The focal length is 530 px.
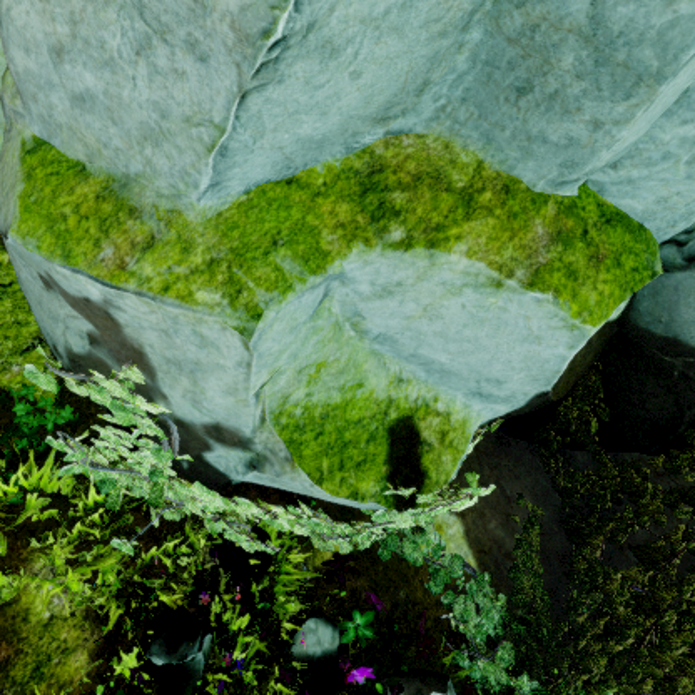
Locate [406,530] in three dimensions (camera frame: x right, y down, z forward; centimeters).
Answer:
(53, 170, 545)

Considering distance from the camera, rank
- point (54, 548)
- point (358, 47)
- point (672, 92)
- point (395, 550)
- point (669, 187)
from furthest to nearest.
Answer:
point (395, 550), point (54, 548), point (669, 187), point (672, 92), point (358, 47)

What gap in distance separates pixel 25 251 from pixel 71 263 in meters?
0.44

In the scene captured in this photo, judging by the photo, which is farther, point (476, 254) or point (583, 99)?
point (476, 254)

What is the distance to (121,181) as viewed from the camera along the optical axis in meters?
3.32

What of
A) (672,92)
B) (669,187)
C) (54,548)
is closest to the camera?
(672,92)

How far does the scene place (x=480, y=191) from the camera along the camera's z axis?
10.9ft

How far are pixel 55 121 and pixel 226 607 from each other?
148 inches

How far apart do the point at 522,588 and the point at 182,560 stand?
10.4 ft

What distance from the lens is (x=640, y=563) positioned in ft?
17.5

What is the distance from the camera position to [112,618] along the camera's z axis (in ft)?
12.3

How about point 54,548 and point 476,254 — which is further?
point 54,548

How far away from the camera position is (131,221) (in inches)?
126

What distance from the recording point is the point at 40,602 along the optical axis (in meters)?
3.78

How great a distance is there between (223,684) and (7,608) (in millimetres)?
1559

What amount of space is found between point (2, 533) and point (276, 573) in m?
2.13

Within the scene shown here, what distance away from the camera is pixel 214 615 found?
425cm

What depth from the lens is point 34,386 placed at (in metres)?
4.25

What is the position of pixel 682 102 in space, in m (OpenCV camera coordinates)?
(1.87, -1.40, 3.07)

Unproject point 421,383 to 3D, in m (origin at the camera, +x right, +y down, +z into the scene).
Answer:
(0.55, 0.25, 4.25)

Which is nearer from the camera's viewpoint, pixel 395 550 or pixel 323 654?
pixel 323 654

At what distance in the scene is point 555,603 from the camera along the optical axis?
585 cm

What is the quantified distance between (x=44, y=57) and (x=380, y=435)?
3451mm
